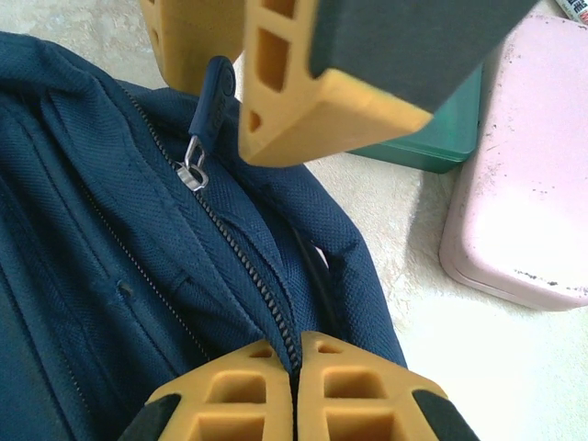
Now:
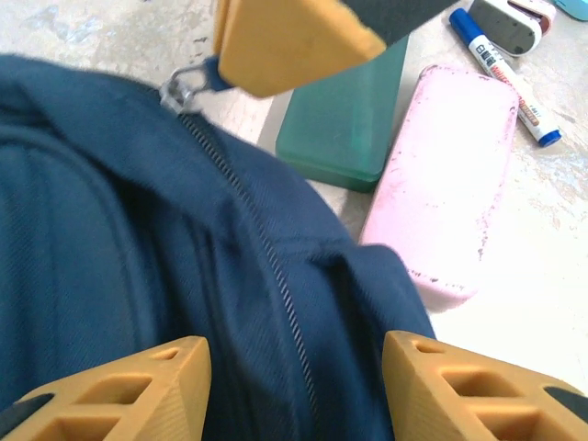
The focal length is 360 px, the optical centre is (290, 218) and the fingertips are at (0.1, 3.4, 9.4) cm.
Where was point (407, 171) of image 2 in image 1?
[506, 149]
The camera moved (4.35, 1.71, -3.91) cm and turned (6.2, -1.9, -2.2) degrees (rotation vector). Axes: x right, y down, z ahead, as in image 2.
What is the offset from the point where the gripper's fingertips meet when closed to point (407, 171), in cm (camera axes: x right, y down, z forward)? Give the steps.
Match in image 1: (506, 149)
Lens distortion: small
With the camera's turn undone = (506, 149) rotated by (-6.2, 1.9, 2.2) degrees = (521, 196)
Parallax in x = 521 − 407 = 114 px
Pixels from centre = 521 − 290 = 231 px
Depth = (focal length × move right − pixels from centre × move ahead) ÷ parallax = (360 × 4.35 − 231 × (-3.91)) ÷ 114 = (1566 − (-903.21)) ÷ 114 = 2469.21 ÷ 114 = 21.7 cm
Right of the camera = (x − centre x) × depth ÷ focal length = (407 − 290) × 21.7 ÷ 360 = 7.1 cm
Down from the camera = (y − centre y) × depth ÷ focal length = (171 − 218) × 21.7 ÷ 360 = -2.8 cm
From the fingertips = (right, down, depth) − fingertips = (7.1, -2.8, 21.7) − (0.1, 3.4, 9.4) = (7.0, -6.2, 12.3) cm
Would closing now pinch that exact spot? no
